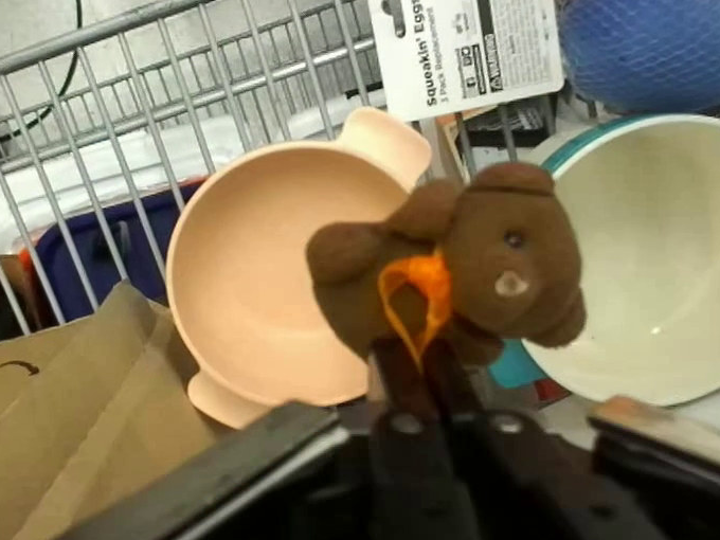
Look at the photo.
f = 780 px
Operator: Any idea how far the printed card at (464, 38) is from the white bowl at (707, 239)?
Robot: 154 mm or so.
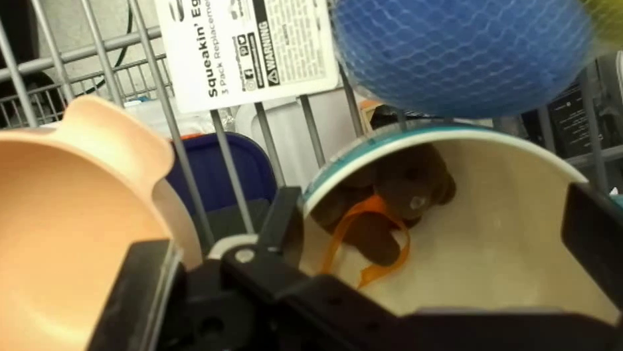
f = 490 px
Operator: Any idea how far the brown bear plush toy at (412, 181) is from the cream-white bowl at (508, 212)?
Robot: 45 mm or so.
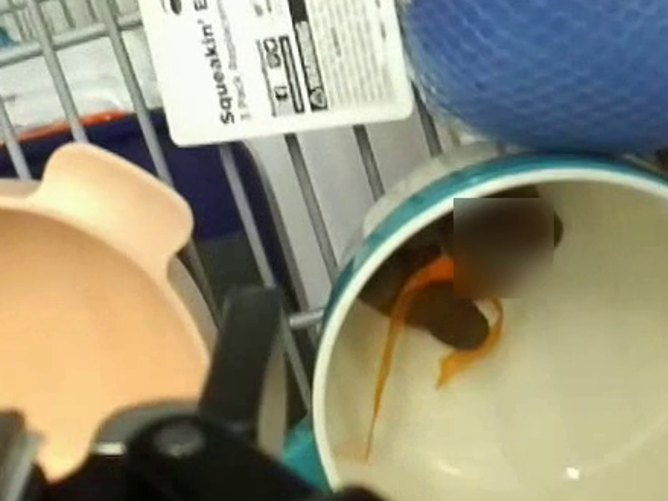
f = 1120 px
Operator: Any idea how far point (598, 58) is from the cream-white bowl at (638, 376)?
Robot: 125 mm or so.
